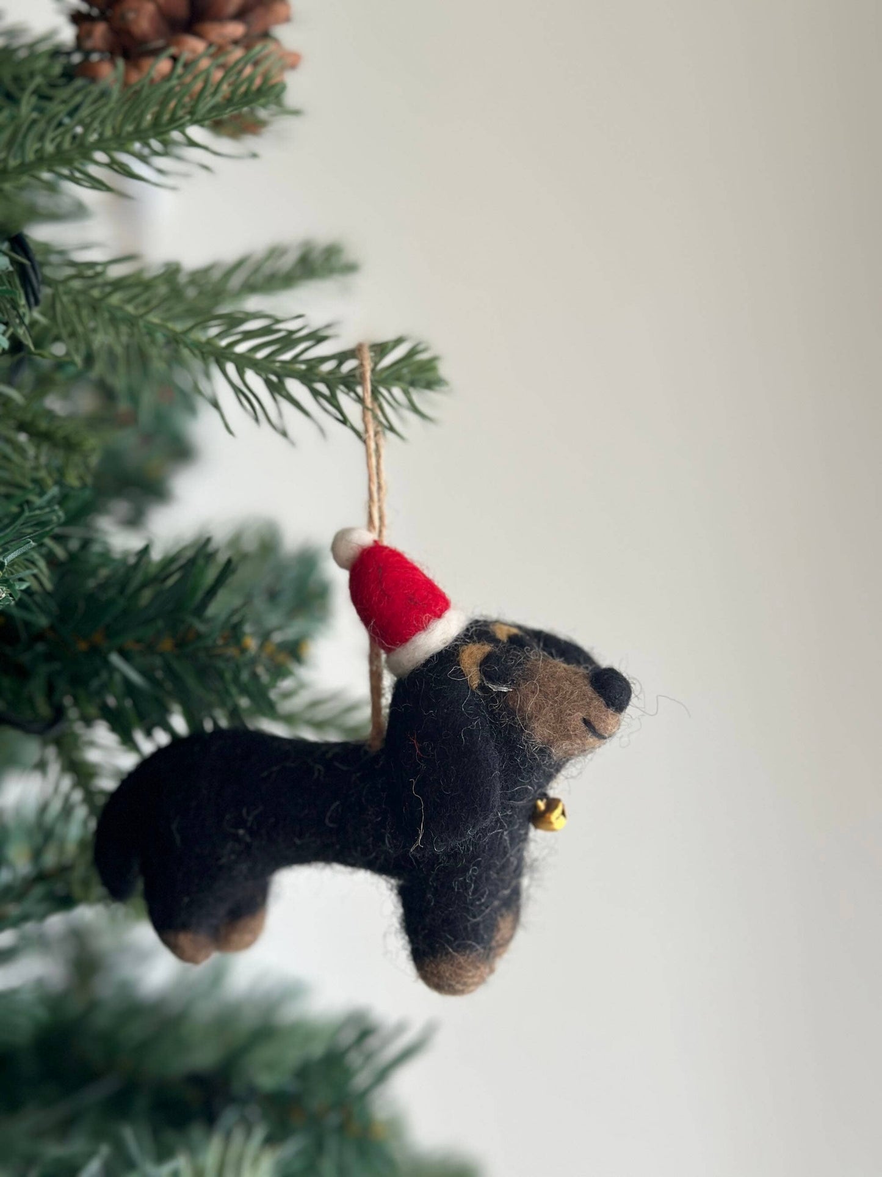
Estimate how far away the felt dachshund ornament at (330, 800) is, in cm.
28.2
